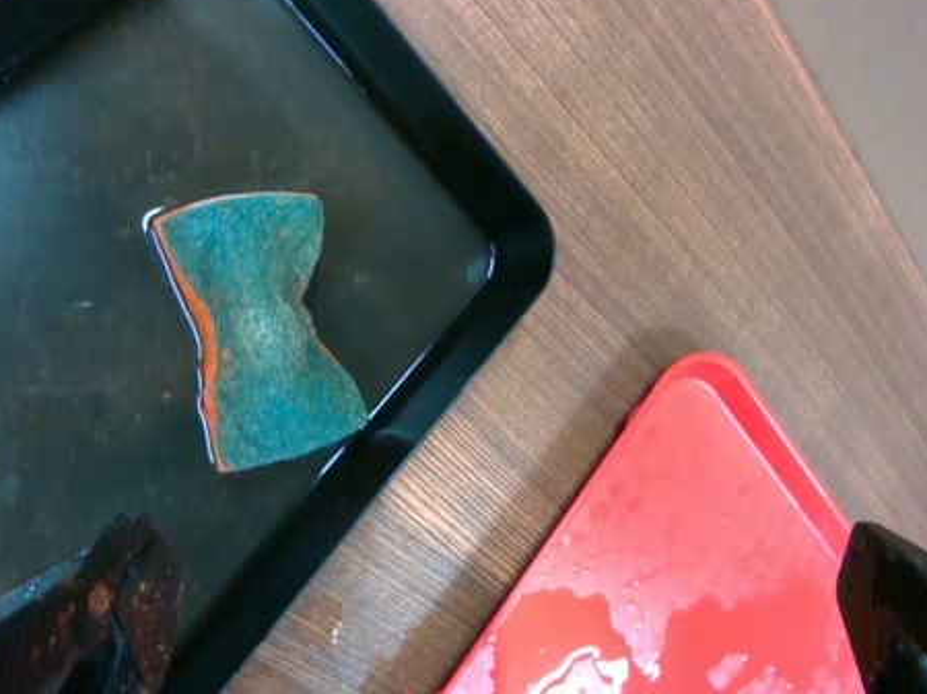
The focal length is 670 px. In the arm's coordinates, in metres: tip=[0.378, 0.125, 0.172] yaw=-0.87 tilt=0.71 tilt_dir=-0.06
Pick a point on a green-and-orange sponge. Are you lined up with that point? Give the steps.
Green-and-orange sponge: at (239, 241)
Where the gripper would land if it went straight down: (271, 436)
Error right in the picture: about -0.013 m
Error up in the picture: about 0.066 m
Picture right, in the arm's axes = (cos(yaw), sin(yaw)) = (cos(-0.87), sin(-0.87)) = (0.645, -0.764)
Picture up, in the arm's axes = (-sin(yaw), cos(yaw)) = (0.764, 0.645)
Move = error right * picture right + error up * picture up = -0.013 * (0.645, -0.764) + 0.066 * (0.764, 0.645) = (0.042, 0.053) m
New position = tip + move = (0.378, 0.125) + (0.042, 0.053) = (0.420, 0.178) m
Length of the move = sqrt(0.042^2 + 0.053^2) = 0.068 m
Lined up (within 0.02 m)? 0.068 >= 0.02, so no
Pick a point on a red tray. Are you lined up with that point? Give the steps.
Red tray: at (674, 598)
Where the gripper would land if it went straight down: (271, 436)
Error right in the picture: about 0.223 m
Error up in the picture: about -0.105 m
Picture right, in the arm's axes = (cos(yaw), sin(yaw)) = (cos(-0.87), sin(-0.87)) = (0.645, -0.764)
Picture up, in the arm's axes = (-sin(yaw), cos(yaw)) = (0.764, 0.645)
Move = error right * picture right + error up * picture up = 0.223 * (0.645, -0.764) + (-0.105) * (0.764, 0.645) = (0.064, -0.238) m
New position = tip + move = (0.378, 0.125) + (0.064, -0.238) = (0.442, -0.113) m
Length of the move = sqrt(0.064^2 + (-0.238)^2) = 0.246 m
Lined up (within 0.02 m)? 0.246 >= 0.02, so no
